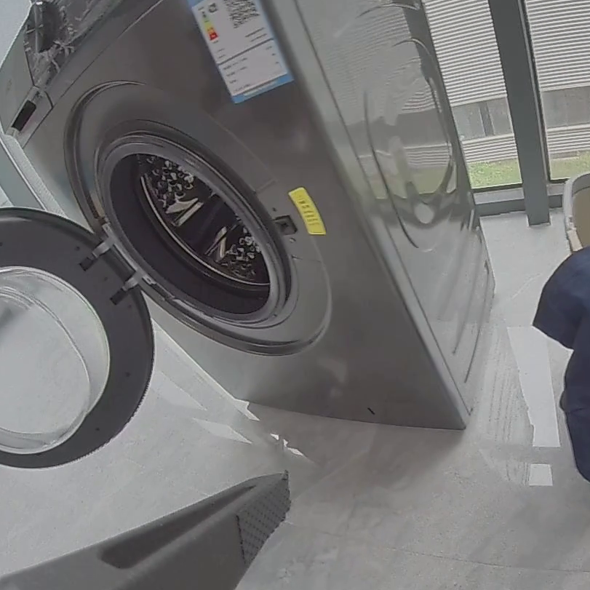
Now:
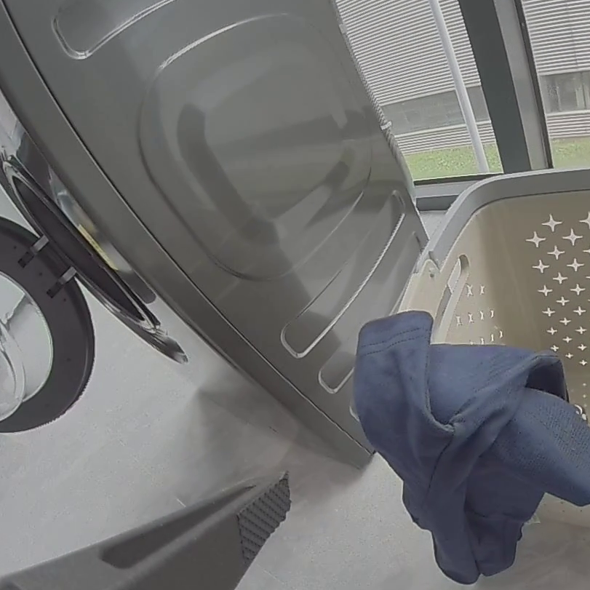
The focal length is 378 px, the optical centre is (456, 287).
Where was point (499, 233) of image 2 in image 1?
[584, 213]
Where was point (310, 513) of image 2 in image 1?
[419, 484]
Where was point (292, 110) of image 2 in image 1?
[426, 119]
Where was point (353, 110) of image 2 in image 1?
[448, 125]
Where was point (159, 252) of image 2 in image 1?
[378, 217]
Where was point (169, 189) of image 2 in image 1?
[382, 166]
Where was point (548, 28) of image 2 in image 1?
[556, 64]
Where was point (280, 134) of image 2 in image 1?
[423, 137]
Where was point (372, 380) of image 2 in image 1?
out of view
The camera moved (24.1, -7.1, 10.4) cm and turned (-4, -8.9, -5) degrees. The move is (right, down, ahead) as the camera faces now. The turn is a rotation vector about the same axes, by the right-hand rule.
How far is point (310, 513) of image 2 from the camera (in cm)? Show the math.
Same point in image 1: (419, 484)
Lens distortion: too large to triangulate
Depth ≈ 52.7 cm
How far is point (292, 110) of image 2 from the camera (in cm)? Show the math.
Same point in image 1: (426, 119)
Lens distortion: too large to triangulate
Depth ≈ 38.2 cm
